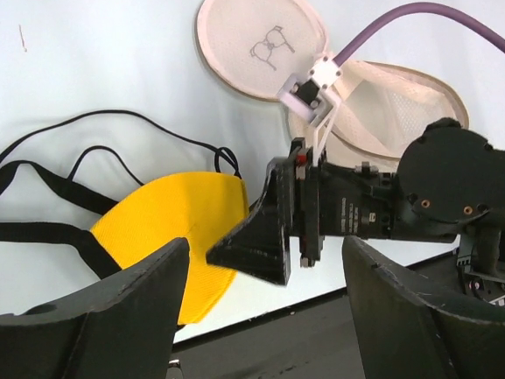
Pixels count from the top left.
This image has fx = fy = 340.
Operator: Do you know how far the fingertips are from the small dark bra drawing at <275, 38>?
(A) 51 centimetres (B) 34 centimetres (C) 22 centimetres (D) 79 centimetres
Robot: (B) 34 centimetres
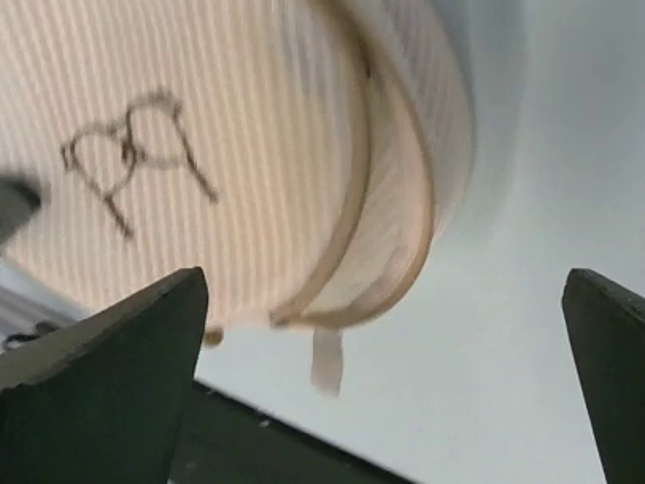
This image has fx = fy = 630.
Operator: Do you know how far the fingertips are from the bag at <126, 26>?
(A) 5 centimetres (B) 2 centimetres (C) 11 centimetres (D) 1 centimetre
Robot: (C) 11 centimetres
